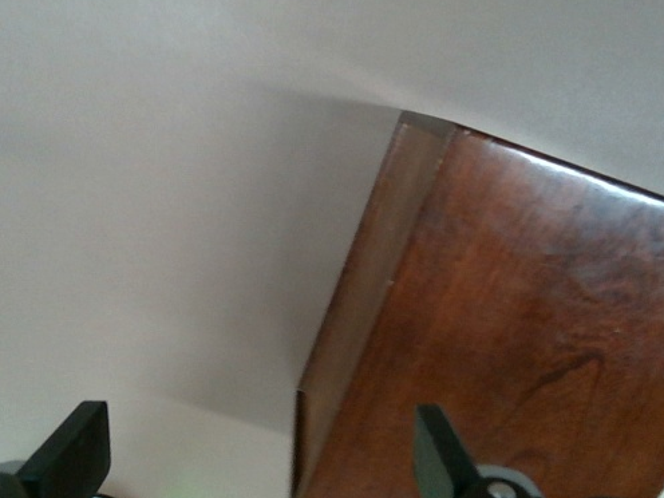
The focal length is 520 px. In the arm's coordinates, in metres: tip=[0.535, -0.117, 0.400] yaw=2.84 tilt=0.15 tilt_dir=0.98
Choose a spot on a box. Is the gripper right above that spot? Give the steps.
Box: at (504, 336)
Spot straight below the gripper: (300, 204)
Offset right in the image ≈ 0.149 m
Offset up in the image ≈ -0.058 m
Image right, in the arm's axes = (cos(yaw), sin(yaw)) = (cos(2.84), sin(2.84)) = (-0.955, 0.297)
Image up, in the arm's axes = (-sin(yaw), cos(yaw)) = (-0.297, -0.955)
Move = offset right × image right + offset up × image up = 0.149 × (-0.955, 0.297) + (-0.058) × (-0.297, -0.955) = (-0.125, 0.100) m
Goal = tip + move = (0.535, -0.117) + (-0.125, 0.100) = (0.410, -0.017) m
Length of the move = √((-0.125)² + 0.100²) = 0.160 m
Lined up (within 0.02 m)? 0.160 ≥ 0.02, so no
